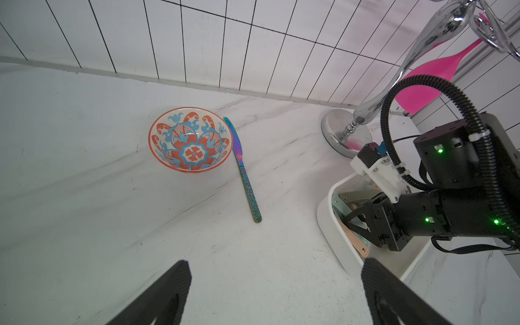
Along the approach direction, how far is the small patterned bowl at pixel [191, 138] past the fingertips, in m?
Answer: Roughly 0.255 m.
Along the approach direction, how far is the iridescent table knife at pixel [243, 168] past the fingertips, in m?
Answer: Roughly 0.242 m.
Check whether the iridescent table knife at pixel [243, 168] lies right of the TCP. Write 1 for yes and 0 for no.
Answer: 0
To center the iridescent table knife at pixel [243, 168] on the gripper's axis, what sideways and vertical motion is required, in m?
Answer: 0.049 m left, 0.076 m down.
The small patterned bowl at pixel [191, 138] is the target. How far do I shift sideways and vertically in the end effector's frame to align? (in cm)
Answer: 14.2 cm left, 2.5 cm down.
